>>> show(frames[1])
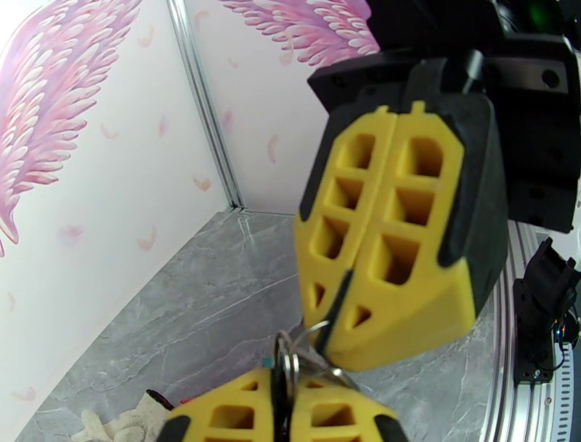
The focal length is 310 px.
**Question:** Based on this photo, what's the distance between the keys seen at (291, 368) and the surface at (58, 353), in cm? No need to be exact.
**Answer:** 64 cm

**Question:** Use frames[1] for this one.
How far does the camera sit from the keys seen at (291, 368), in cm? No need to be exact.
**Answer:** 8 cm

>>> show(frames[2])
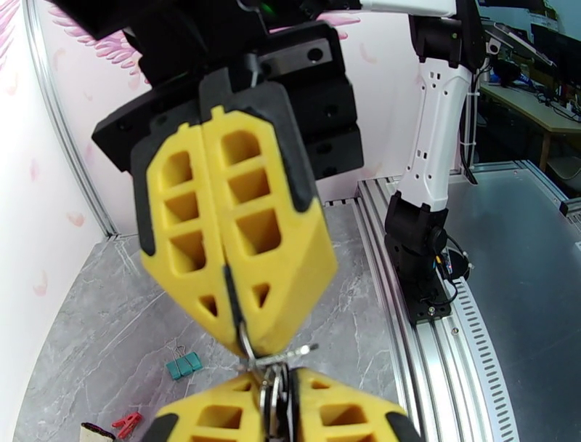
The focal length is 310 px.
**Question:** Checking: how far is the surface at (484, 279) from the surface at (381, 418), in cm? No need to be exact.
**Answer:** 48 cm

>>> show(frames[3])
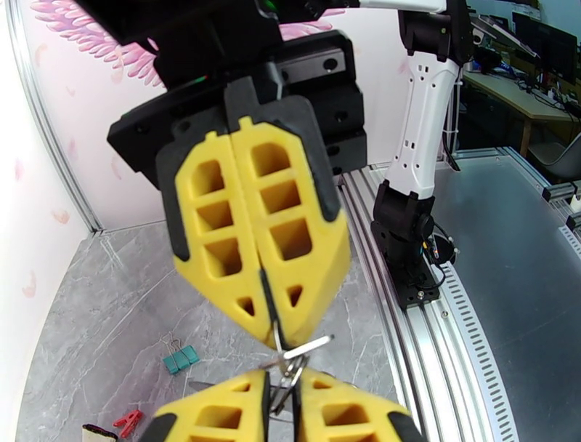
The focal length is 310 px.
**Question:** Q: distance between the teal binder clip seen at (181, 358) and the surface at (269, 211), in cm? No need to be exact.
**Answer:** 41 cm

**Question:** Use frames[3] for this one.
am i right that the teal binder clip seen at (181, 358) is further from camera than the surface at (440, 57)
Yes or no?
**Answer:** yes

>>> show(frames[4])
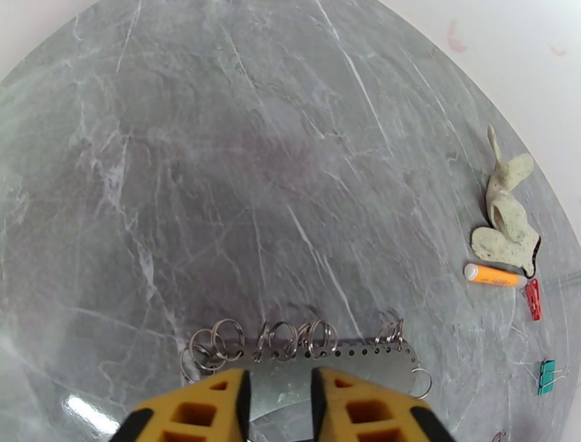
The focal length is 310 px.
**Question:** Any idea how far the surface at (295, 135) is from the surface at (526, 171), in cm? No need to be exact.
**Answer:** 28 cm

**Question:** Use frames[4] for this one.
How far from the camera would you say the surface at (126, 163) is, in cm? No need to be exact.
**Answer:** 17 cm

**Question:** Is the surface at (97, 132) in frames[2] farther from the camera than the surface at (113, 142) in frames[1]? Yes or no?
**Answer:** no

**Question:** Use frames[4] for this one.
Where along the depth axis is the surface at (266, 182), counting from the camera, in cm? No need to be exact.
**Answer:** 20 cm

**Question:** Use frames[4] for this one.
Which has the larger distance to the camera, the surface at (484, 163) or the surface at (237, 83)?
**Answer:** the surface at (484, 163)

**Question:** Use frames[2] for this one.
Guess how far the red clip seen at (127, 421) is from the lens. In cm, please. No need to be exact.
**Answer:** 33 cm

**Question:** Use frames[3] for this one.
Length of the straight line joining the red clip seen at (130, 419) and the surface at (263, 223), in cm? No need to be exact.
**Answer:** 43 cm

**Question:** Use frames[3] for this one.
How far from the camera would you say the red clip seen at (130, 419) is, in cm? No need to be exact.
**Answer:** 33 cm

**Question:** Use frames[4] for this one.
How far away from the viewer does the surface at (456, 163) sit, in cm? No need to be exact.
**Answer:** 29 cm

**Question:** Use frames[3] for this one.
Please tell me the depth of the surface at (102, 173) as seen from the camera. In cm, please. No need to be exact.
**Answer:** 71 cm

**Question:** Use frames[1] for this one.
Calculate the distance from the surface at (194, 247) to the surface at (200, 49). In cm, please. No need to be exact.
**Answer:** 53 cm

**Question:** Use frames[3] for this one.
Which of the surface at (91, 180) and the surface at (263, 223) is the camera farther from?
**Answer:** the surface at (91, 180)

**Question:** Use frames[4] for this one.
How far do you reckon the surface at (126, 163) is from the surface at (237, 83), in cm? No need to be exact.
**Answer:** 10 cm

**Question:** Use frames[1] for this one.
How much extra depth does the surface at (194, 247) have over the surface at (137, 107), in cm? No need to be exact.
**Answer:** 13 cm

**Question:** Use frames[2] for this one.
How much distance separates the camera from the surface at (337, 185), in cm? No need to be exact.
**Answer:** 73 cm

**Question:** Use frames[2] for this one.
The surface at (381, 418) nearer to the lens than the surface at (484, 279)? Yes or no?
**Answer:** yes

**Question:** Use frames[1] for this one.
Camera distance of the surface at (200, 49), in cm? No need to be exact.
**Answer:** 69 cm

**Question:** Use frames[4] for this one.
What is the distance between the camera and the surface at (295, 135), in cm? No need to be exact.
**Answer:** 22 cm

